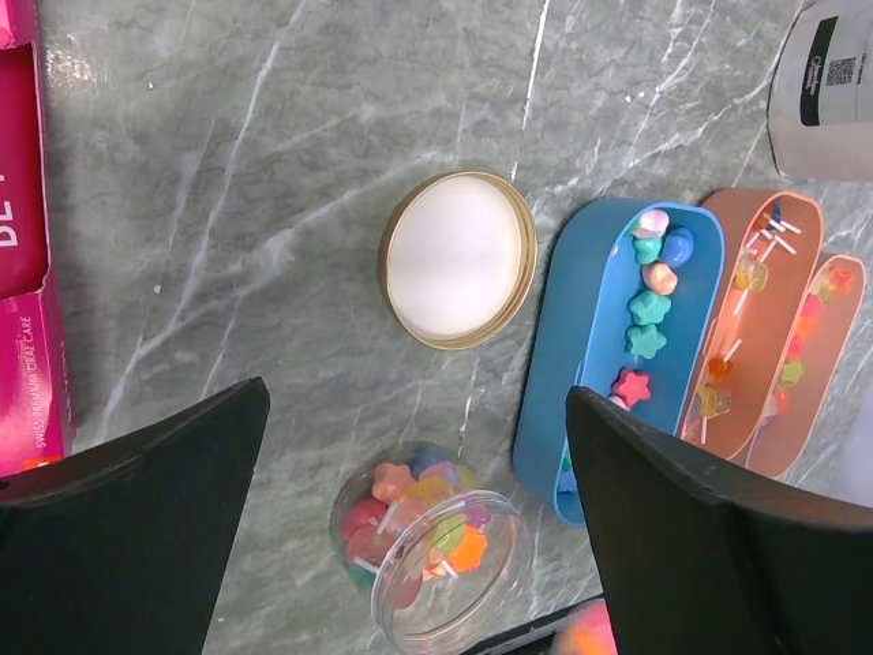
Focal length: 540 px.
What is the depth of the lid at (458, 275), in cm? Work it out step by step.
Physical size ≈ 8.5 cm
Endpoints: (458, 173), (458, 348)
Size in the image = 348 - 173 = 175 px
Distance from the camera = focal length · physical size / size in the image = 540 · 8.5 / 175 = 26.2 cm
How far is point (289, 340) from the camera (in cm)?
23.0
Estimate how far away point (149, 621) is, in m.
0.09
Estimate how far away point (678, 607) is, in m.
0.08
